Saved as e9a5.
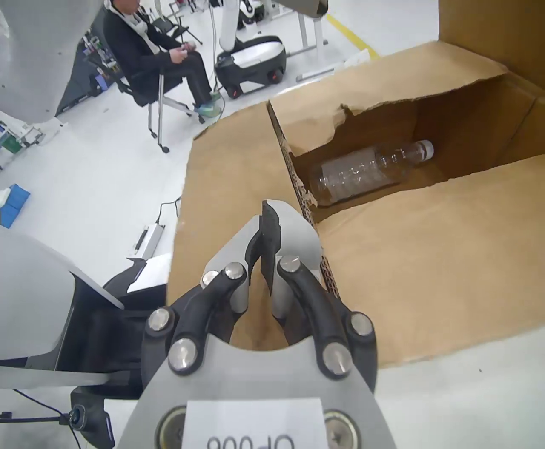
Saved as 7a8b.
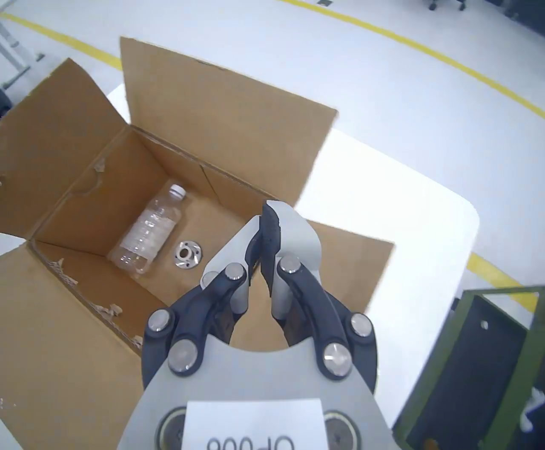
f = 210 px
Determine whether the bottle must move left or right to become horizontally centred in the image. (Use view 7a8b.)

right

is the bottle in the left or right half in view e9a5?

right

